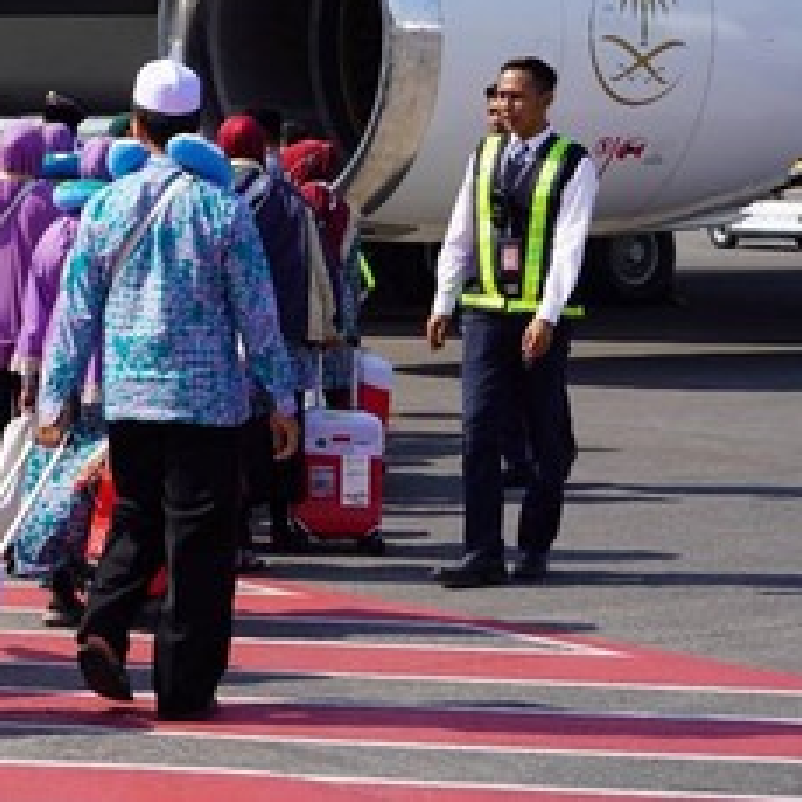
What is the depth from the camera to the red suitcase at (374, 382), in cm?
989.1
